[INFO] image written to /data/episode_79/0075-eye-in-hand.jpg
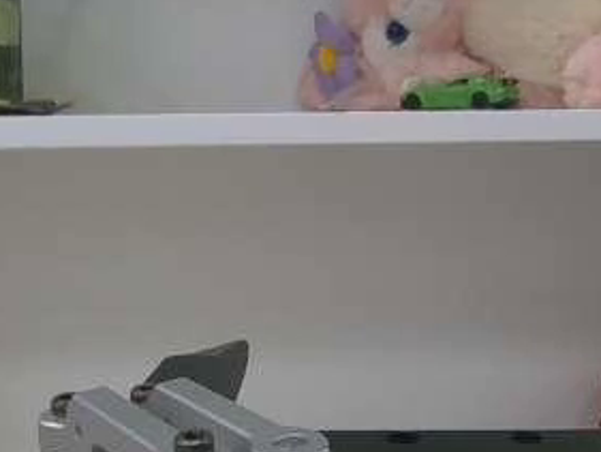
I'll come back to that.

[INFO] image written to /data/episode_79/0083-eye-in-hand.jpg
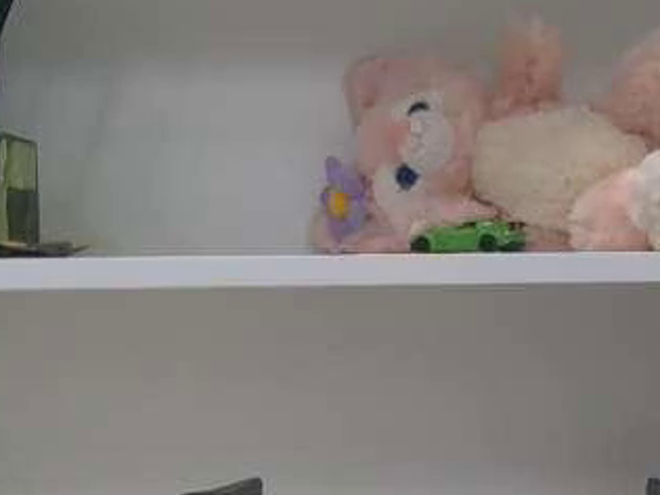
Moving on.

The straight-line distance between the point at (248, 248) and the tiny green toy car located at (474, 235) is 244 mm.
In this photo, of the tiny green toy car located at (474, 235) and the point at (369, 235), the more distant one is the point at (369, 235).
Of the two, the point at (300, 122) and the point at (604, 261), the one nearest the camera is the point at (604, 261).
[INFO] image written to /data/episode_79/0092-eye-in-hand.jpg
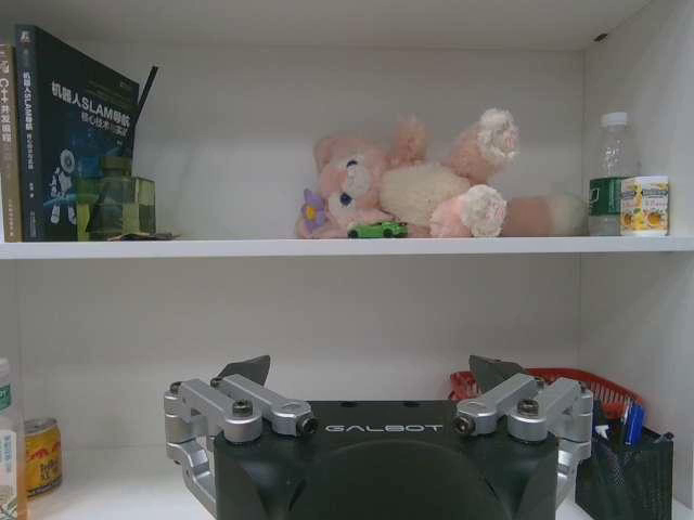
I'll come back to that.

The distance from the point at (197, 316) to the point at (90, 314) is 176 mm.
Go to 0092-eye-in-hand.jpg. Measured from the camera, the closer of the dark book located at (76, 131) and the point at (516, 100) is the dark book located at (76, 131).
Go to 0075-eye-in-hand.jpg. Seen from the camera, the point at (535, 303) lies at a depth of 729 mm.
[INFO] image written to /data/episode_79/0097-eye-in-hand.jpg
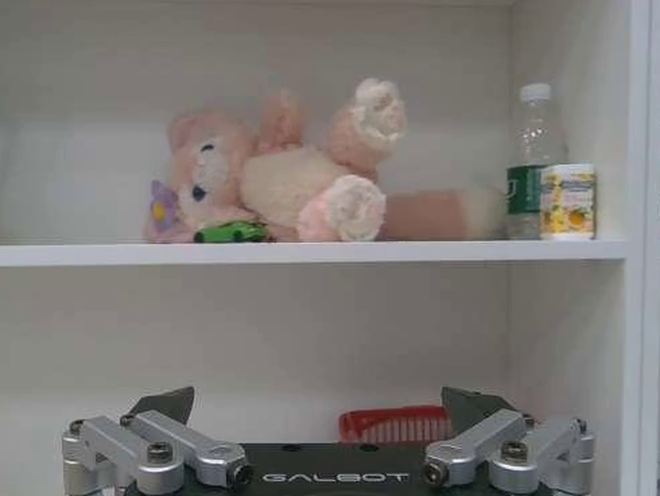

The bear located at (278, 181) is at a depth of 599 mm.
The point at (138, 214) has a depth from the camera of 692 mm.
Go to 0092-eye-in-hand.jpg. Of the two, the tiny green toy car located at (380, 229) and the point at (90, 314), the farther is the point at (90, 314).
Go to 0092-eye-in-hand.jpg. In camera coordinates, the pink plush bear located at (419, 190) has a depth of 602 mm.
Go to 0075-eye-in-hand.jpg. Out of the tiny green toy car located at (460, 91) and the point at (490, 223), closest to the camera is the tiny green toy car located at (460, 91).
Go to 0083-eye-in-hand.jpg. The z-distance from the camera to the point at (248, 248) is 727 mm.
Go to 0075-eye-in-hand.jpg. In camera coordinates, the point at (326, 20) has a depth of 659 mm.
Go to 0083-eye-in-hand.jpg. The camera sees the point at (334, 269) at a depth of 487 mm.
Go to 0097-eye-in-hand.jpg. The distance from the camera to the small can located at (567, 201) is 568 mm.
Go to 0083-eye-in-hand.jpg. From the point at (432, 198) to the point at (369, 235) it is 61 mm.
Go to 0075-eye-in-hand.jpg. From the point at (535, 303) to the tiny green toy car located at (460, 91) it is 263 mm.
